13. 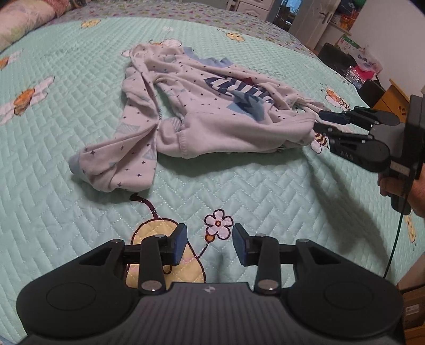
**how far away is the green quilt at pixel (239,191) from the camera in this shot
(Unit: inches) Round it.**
9 inches.

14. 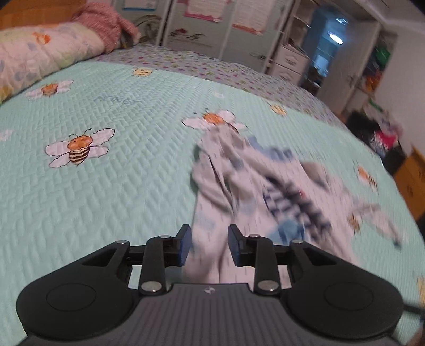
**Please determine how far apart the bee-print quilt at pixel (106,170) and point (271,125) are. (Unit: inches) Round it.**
20 inches.

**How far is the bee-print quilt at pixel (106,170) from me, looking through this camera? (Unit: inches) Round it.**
12 inches.

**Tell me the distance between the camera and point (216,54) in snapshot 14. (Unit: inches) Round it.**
78 inches.

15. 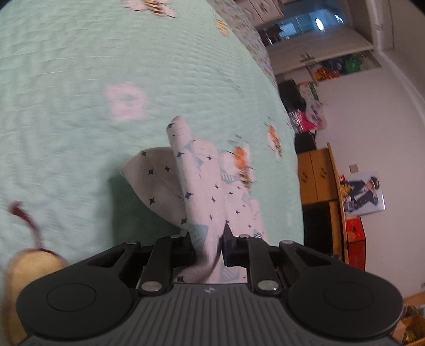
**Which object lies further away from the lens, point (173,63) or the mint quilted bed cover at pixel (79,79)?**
Point (173,63).

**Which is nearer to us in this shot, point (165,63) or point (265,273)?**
Point (265,273).

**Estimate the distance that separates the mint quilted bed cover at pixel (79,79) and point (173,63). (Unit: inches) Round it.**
6 inches.

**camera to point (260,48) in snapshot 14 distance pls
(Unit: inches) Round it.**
75 inches.

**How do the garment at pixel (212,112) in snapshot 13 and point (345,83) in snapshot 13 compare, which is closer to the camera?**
The garment at pixel (212,112) in snapshot 13.

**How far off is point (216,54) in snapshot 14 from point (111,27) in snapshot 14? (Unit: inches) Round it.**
57 inches.

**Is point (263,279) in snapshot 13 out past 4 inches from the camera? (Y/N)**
N.

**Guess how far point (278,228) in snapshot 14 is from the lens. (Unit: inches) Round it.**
11 inches.

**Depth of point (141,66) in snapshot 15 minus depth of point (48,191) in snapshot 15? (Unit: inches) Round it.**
4 inches.

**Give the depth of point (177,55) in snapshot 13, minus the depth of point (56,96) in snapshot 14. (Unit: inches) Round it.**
-3 inches.

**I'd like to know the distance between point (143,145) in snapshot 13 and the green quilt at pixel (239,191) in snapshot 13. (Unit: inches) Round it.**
5 inches.

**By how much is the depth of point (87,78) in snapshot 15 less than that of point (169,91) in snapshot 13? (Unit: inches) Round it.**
6 inches.

